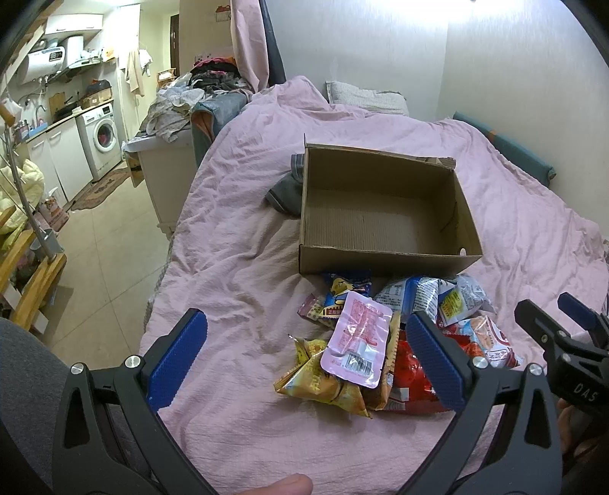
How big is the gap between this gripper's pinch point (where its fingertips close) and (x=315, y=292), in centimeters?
20.0

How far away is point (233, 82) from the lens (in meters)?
0.820

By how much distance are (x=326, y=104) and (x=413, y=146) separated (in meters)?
0.492

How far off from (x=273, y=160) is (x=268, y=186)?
117 millimetres

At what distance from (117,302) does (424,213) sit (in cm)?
121.8

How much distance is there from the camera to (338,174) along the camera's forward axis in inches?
16.11

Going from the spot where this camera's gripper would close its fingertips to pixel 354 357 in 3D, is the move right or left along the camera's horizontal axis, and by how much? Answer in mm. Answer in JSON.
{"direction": "right", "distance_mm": 46}

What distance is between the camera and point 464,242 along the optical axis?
0.333m

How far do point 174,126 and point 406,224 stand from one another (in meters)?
0.810

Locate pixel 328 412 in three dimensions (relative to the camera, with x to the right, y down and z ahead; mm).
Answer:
(23, 171, 195)

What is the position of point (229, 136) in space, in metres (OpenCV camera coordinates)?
(-0.192, -0.273, 0.527)

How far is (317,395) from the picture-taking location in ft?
0.591

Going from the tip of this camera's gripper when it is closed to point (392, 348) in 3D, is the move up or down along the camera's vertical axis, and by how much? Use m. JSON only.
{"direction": "down", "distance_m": 0.070}

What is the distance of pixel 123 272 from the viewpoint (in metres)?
0.923

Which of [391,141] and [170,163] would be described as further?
[391,141]

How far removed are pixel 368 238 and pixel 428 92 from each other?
1851mm

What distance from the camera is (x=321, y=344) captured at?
21.6 cm

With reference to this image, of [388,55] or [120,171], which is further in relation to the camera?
[120,171]

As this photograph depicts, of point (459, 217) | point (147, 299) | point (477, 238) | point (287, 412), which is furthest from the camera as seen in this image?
point (147, 299)

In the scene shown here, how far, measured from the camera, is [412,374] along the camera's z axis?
0.186 metres

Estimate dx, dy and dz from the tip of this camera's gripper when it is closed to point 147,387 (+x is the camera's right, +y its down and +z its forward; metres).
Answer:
(-0.053, 0.013, -0.076)

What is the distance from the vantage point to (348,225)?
40.9cm

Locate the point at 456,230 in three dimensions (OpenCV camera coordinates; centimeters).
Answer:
(26.8, -2.6, 35.8)

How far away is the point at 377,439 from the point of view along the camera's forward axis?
0.169m

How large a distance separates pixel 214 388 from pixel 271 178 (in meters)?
0.462

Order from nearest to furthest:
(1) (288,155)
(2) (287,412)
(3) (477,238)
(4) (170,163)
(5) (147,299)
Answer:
(2) (287,412), (3) (477,238), (1) (288,155), (4) (170,163), (5) (147,299)

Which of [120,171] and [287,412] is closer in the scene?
[287,412]
